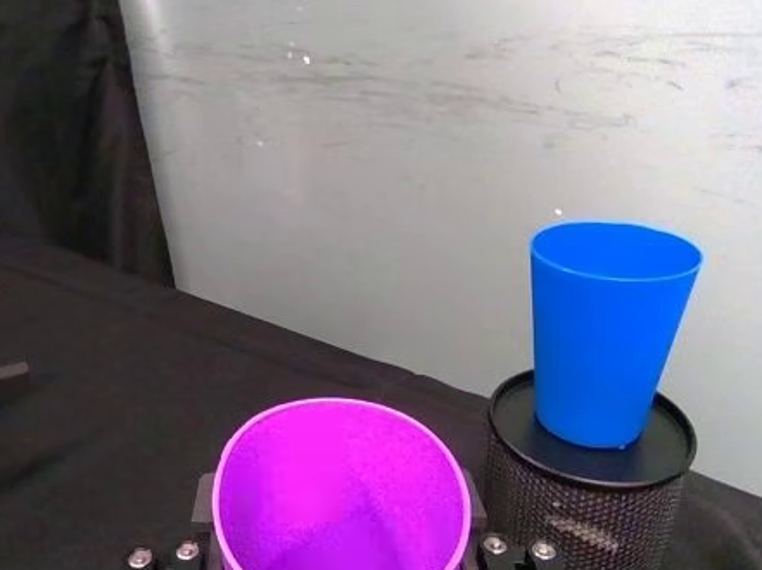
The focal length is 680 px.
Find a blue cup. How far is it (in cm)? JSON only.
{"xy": [610, 282], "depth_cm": 24.4}
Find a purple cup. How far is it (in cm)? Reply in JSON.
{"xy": [342, 501], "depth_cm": 17.0}
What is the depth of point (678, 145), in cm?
61.0
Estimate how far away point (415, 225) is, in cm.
81.8
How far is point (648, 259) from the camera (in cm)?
28.3
